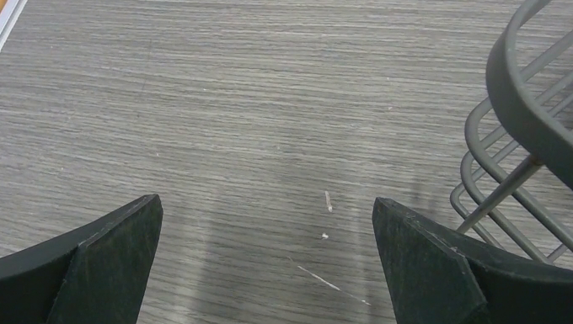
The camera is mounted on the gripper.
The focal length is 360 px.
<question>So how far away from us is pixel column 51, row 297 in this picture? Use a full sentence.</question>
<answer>As far as I can tell, pixel column 51, row 297 is 7.4cm from the camera.</answer>
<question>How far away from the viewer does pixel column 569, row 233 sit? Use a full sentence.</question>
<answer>In camera coordinates, pixel column 569, row 233 has a depth of 16.5cm.</answer>
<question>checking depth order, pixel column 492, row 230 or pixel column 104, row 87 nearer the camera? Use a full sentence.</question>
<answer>Out of pixel column 492, row 230 and pixel column 104, row 87, closest to the camera is pixel column 492, row 230.</answer>
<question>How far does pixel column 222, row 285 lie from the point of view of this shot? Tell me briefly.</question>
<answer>Pixel column 222, row 285 lies at roughly 17.6cm from the camera.</answer>
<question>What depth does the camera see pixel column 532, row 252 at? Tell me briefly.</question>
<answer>The camera is separated from pixel column 532, row 252 by 16.8cm.</answer>
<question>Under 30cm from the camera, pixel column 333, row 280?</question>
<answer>yes</answer>
